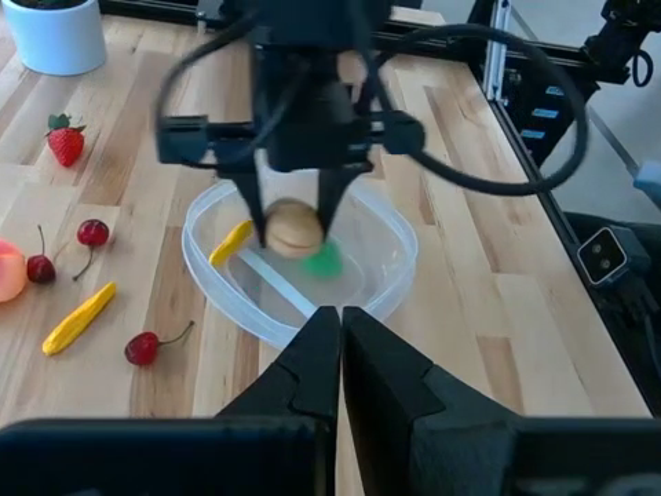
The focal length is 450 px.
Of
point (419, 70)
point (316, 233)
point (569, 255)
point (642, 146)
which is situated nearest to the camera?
point (316, 233)

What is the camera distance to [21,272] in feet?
1.05

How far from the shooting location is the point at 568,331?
1.345 feet

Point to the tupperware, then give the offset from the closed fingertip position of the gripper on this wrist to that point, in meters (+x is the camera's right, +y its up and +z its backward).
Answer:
(393, 269), offset (0.053, 0.001, -0.304)

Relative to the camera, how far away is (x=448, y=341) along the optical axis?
37.8cm

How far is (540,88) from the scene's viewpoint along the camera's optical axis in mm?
757

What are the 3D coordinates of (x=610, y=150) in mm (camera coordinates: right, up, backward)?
(1354, 470, -2221)

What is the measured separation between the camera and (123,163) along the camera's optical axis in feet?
1.45

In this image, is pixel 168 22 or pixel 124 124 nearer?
pixel 124 124

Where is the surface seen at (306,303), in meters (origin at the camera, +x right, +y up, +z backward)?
(-0.020, -0.046, -0.365)

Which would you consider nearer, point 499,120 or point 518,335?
point 518,335

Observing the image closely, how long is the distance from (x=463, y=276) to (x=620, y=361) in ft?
0.49

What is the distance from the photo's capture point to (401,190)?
493 millimetres

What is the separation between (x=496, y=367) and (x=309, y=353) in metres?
0.34

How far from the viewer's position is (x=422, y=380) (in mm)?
68

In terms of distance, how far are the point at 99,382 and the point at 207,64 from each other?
1.453 feet

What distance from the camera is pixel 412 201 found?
1.590ft

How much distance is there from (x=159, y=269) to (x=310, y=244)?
135 mm
